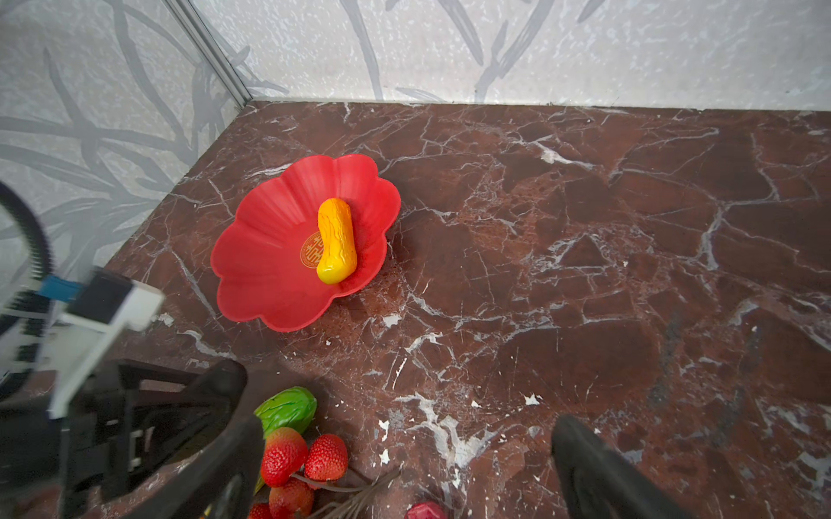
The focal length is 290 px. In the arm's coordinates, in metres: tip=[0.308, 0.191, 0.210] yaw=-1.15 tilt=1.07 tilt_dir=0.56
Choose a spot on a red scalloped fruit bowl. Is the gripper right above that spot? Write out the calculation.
Red scalloped fruit bowl: pixel (269, 247)
Where the gripper would land: (460, 453)
Gap right in the image ≈ -0.244 m
Gap up in the image ≈ 0.242 m
Image right, in the arm's axes = (cos(yaw), sin(yaw)) = (cos(-1.15), sin(-1.15)) = (0.408, -0.913)
Image up, in the arm's axes = (-sin(yaw), cos(yaw)) = (0.913, 0.408)
Move = gap right * image right + gap up * image up = -0.244 * (0.408, -0.913) + 0.242 * (0.913, 0.408) = (0.121, 0.322) m
New position = tip + move = (0.308, 0.191) + (0.121, 0.322) = (0.429, 0.513) m
Length of the move = sqrt(0.121^2 + 0.322^2) = 0.344 m
Lined up (within 0.02 m)? 0.344 >= 0.02, so no
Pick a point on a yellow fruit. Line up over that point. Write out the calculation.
Yellow fruit: pixel (339, 262)
Where the gripper would land: (460, 453)
Gap right in the image ≈ -0.116 m
Gap up in the image ≈ 0.179 m
Image right, in the arm's axes = (cos(yaw), sin(yaw)) = (cos(-1.15), sin(-1.15)) = (0.408, -0.913)
Image up, in the arm's axes = (-sin(yaw), cos(yaw)) = (0.913, 0.408)
Move = gap right * image right + gap up * image up = -0.116 * (0.408, -0.913) + 0.179 * (0.913, 0.408) = (0.116, 0.179) m
New position = tip + move = (0.308, 0.191) + (0.116, 0.179) = (0.424, 0.370) m
Length of the move = sqrt(0.116^2 + 0.179^2) = 0.213 m
Lined up already (within 0.02 m)? 0.213 >= 0.02, so no
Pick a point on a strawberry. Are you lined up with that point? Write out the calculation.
Strawberry: pixel (327, 462)
Where the gripper would land: (460, 453)
Gap right in the image ≈ -0.110 m
Gap up in the image ≈ -0.004 m
Image right, in the arm's axes = (cos(yaw), sin(yaw)) = (cos(-1.15), sin(-1.15)) = (0.408, -0.913)
Image up, in the arm's axes = (-sin(yaw), cos(yaw)) = (0.913, 0.408)
Move = gap right * image right + gap up * image up = -0.110 * (0.408, -0.913) + (-0.004) * (0.913, 0.408) = (-0.049, 0.099) m
New position = tip + move = (0.308, 0.191) + (-0.049, 0.099) = (0.259, 0.290) m
Length of the move = sqrt((-0.049)^2 + 0.099^2) = 0.110 m
Lined up (within 0.02 m)? 0.110 >= 0.02, so no
